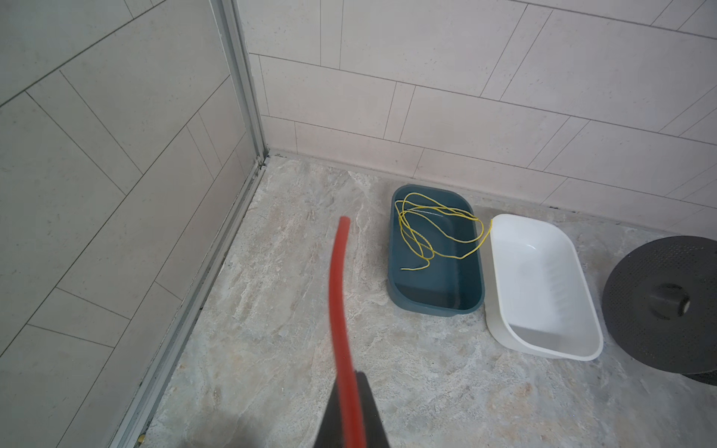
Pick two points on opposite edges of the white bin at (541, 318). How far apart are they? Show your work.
True size: about 17.6 cm
Edge pixels: (485, 292), (586, 283)
Apparent size = sqrt((586 - 485)^2 + (292 - 283)^2) = 101 px
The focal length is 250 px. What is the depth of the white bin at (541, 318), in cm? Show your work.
Distance = focal length * true size / apparent size = 250 * 17.6 / 101 = 43.6 cm
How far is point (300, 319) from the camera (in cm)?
43.1
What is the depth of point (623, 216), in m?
0.624
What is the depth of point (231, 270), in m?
0.463
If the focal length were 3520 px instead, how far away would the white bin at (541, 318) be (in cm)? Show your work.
Distance = focal length * true size / apparent size = 3520 * 17.6 / 101 = 613.4 cm
